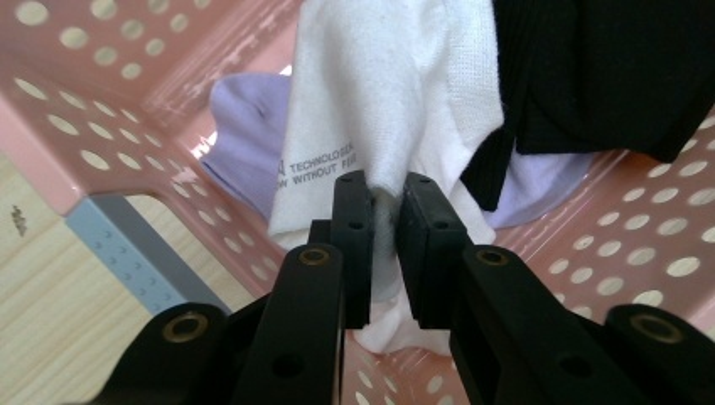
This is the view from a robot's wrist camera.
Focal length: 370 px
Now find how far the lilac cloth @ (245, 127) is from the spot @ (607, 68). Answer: 159 mm
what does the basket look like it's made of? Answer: plastic
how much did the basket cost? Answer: can't tell from the photo
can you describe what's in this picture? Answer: a black gripper is pinching a piece of white fabric with printed text over a pink basket with holes, which also holds lilac and black fabric items.
